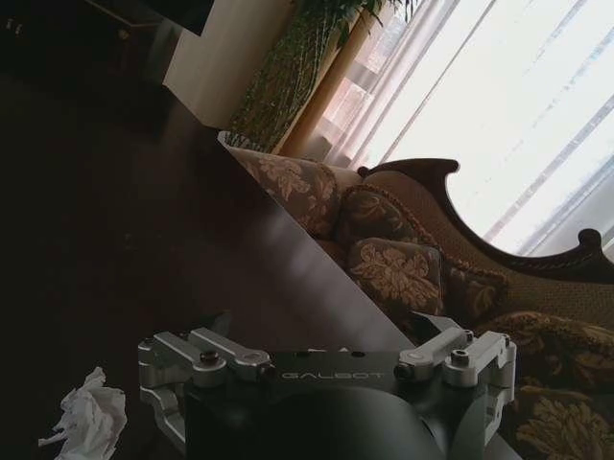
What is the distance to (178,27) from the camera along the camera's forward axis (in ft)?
7.101

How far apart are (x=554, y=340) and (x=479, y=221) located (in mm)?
994

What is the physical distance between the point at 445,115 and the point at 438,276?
1182mm

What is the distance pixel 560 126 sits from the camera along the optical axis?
1763 mm

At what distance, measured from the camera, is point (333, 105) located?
8.379ft

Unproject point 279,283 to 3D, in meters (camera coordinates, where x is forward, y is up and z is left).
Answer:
(0.372, -0.050, 0.023)

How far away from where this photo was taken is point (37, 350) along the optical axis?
205mm

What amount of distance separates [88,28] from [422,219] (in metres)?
1.847

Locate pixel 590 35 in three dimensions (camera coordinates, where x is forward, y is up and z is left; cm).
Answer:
(167.9, 89.3, -130.0)

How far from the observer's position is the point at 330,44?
2.118 m

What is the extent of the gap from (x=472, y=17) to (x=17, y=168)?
7.500 feet

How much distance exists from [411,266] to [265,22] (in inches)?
79.25

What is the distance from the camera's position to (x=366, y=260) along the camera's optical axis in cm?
125.9

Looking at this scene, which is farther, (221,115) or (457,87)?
(221,115)

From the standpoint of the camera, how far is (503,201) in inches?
75.86

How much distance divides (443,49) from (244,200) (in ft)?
6.753

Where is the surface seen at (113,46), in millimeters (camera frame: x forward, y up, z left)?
(1865, 942, 955)

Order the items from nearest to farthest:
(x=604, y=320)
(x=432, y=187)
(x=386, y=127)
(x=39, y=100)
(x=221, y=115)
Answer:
(x=39, y=100), (x=604, y=320), (x=432, y=187), (x=386, y=127), (x=221, y=115)

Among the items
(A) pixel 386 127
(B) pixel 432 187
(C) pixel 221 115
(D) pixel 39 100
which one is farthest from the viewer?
(C) pixel 221 115

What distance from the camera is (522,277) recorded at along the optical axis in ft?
4.437

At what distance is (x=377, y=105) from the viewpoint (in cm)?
234.5

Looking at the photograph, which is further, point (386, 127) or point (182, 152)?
point (386, 127)

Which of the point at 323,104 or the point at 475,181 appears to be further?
the point at 323,104
